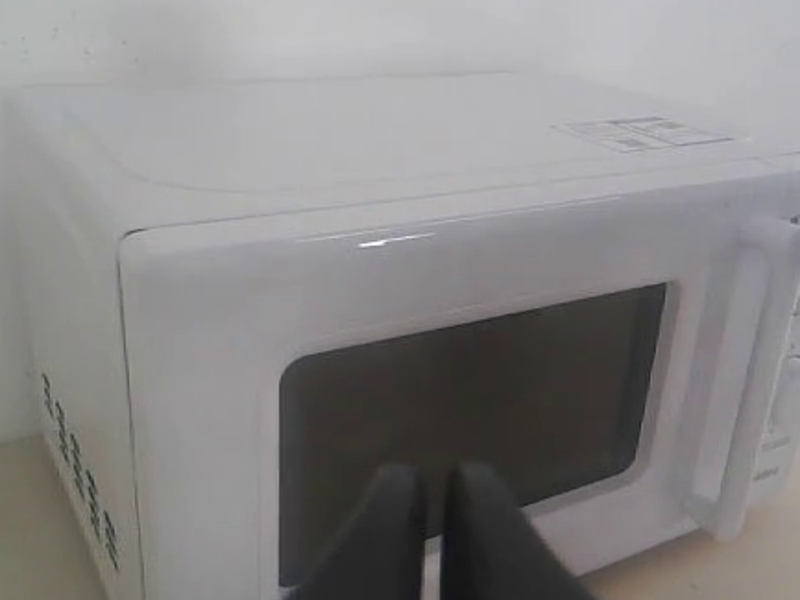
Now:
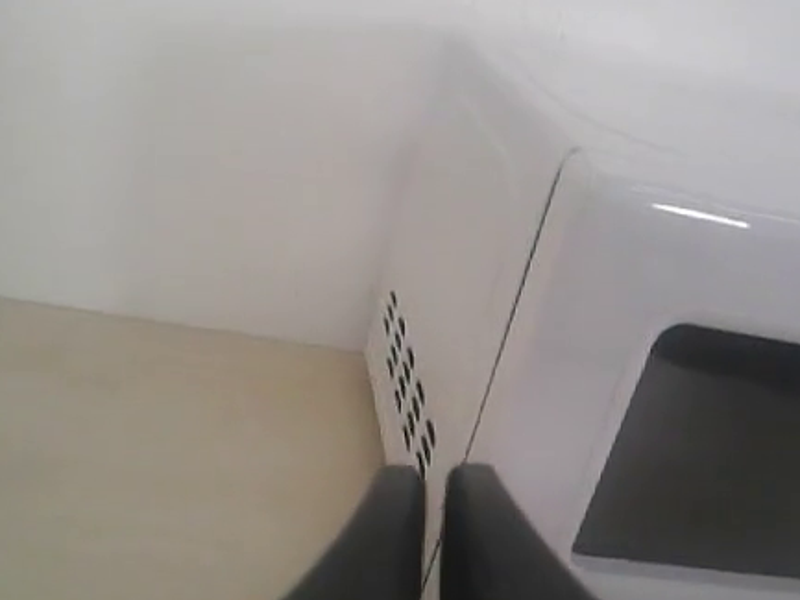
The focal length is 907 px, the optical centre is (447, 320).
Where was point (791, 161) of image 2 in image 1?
[371, 144]
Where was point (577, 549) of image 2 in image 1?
[282, 584]
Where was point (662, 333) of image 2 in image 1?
[284, 372]
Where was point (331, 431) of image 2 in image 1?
[30, 536]
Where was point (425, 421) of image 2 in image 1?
[104, 514]
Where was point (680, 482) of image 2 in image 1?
[359, 487]
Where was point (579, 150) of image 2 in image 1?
[131, 233]
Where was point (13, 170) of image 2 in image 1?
out of view
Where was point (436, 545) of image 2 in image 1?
on the gripper
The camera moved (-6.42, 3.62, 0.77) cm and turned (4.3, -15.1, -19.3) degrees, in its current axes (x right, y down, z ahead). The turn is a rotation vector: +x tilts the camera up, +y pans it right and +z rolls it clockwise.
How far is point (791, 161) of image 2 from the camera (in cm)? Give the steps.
Same point in image 1: (371, 144)
Lens distortion: small
With the camera's turn undone = (371, 144) rotated by (-4.3, 15.1, 19.3) degrees = (659, 235)
Shift in x = 659 - 791 = -132 px
Pixels from centre = 659 - 447 = 212 px
Depth = (focal length * move right - pixels from centre * move ahead) / shift = (907 * (-6.42) - 212 * 0.77) / (-132) = (-5822.94 - 163.24) / (-132) = -5986.18 / (-132) = 45.3 cm
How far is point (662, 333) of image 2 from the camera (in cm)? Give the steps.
Same point in image 1: (284, 372)
Lens distortion: small
With the camera's turn undone = (284, 372) rotated by (-4.3, 15.1, 19.3) degrees = (501, 422)
Shift in x = 501 - 662 = -161 px
Pixels from centre = 501 - 447 = 54 px
Depth = (focal length * move right - pixels from centre * move ahead) / shift = (907 * (-6.42) - 54 * 0.77) / (-161) = (-5822.94 - 41.58) / (-161) = -5864.52 / (-161) = 36.4 cm
